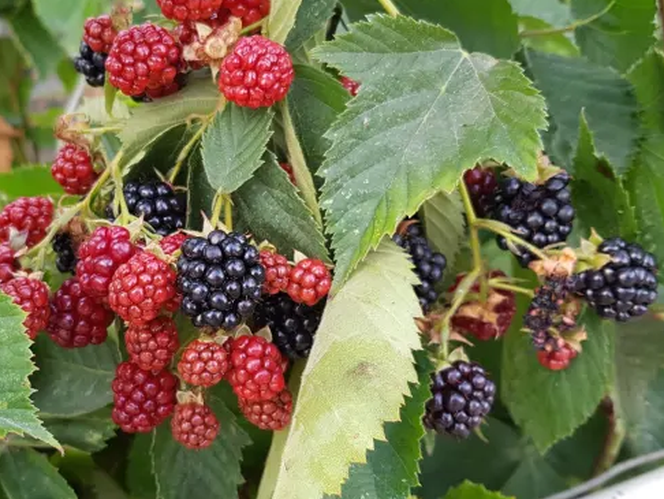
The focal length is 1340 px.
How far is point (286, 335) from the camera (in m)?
0.352
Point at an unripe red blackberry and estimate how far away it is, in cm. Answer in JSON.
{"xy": [142, 398], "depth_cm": 36.4}
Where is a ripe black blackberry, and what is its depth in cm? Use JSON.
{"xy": [219, 280], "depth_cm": 32.7}
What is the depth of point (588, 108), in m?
0.417
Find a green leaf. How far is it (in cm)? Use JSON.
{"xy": [350, 383], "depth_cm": 32.7}
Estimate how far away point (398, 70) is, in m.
0.353
